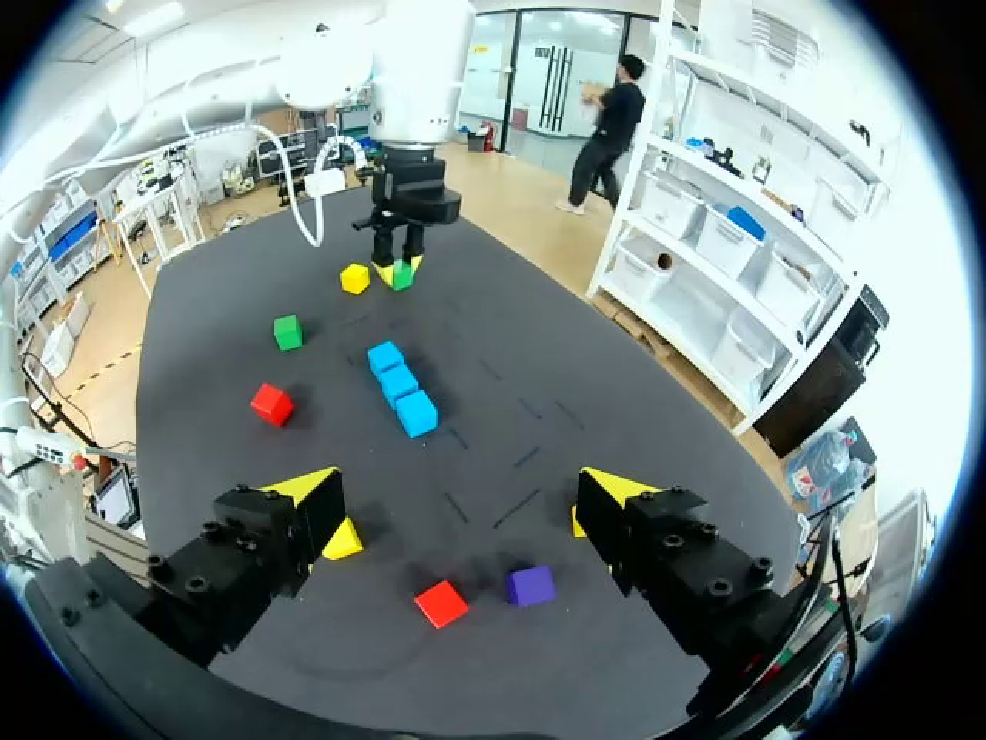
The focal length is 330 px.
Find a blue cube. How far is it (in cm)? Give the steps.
Pixel: (416, 409)
Opposite edges: (408, 394), (427, 432)
Apparent size = sqrt((427 - 408)^2 + (432 - 394)^2) = 42 px
Actual size ≈ 4.0 cm
Distance = focal length * actual size / apparent size = 330 * 4.0 / 42 = 31.4 cm
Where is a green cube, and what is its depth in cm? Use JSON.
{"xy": [285, 327], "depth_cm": 35.5}
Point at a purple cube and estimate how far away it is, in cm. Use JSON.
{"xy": [529, 586], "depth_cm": 20.2}
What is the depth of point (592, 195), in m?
2.933
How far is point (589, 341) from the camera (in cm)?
42.8
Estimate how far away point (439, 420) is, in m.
0.330
